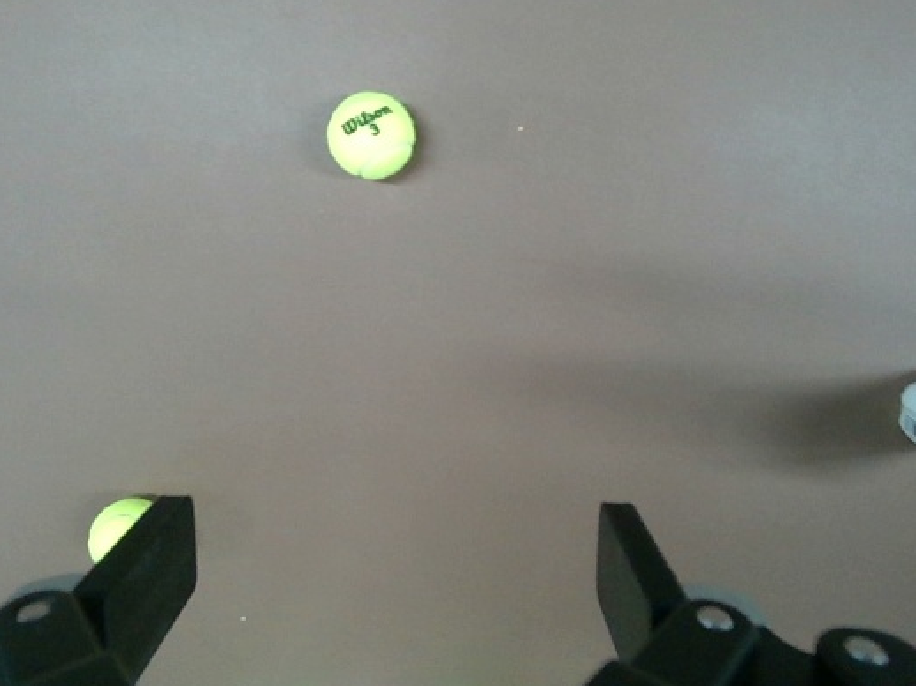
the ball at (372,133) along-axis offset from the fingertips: 367 millimeters
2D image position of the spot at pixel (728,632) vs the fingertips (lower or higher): lower
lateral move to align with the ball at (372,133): left 42 millimeters
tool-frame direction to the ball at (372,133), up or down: up
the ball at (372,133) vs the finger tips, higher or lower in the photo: higher
